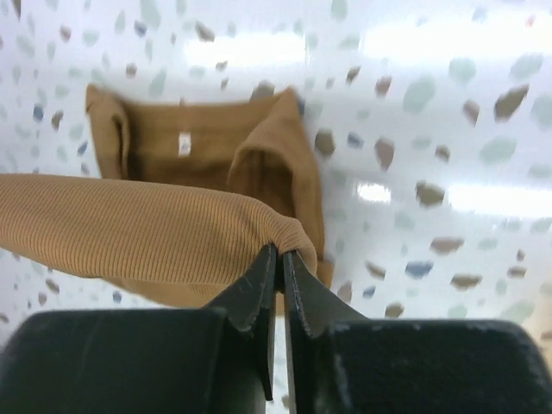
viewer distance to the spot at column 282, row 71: 22.7 centimetres.
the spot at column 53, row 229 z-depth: 14.4 centimetres.
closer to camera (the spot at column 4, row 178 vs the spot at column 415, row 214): The spot at column 4, row 178.
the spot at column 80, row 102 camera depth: 28.9 centimetres.
